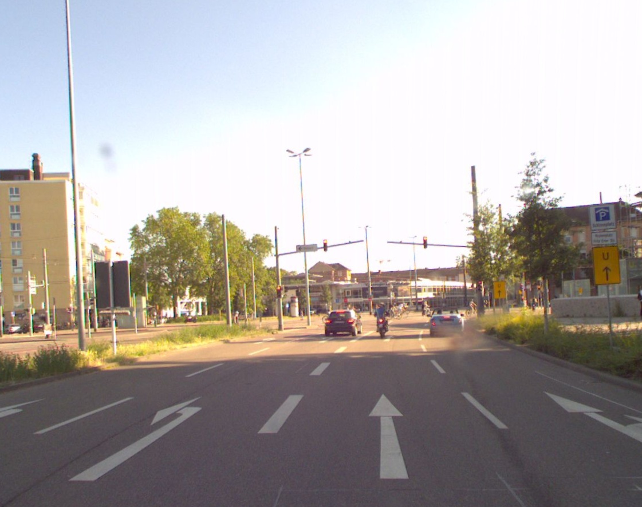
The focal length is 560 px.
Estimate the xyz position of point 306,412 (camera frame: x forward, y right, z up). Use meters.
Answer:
(8.10, -0.23, -2.36)

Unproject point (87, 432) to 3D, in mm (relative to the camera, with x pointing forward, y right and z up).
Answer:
(7160, -3073, -2344)

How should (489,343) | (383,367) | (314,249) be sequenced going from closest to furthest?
(383,367)
(489,343)
(314,249)

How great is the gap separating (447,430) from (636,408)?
3035 millimetres

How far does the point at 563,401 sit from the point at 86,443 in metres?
6.86

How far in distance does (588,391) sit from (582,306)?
32172 mm

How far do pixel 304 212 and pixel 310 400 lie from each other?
1502 inches

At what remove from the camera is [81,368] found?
570 inches

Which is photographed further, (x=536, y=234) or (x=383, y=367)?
(x=536, y=234)

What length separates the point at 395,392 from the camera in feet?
32.0

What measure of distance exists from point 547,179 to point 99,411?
15584mm

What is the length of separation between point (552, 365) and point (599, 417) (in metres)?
6.63

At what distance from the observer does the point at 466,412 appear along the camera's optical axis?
7818 millimetres

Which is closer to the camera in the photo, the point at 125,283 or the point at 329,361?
the point at 329,361

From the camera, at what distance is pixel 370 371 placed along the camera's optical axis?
43.4 ft

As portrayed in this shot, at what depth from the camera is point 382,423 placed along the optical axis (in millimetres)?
7266

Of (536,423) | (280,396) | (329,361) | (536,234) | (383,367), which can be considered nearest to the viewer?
(536,423)

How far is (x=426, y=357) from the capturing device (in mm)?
16190

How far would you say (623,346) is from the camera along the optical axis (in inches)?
438

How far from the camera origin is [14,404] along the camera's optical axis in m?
9.70

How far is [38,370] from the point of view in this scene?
43.1 ft

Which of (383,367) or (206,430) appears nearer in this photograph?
(206,430)

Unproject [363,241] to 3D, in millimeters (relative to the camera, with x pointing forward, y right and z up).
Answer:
(38829, 2955, 682)
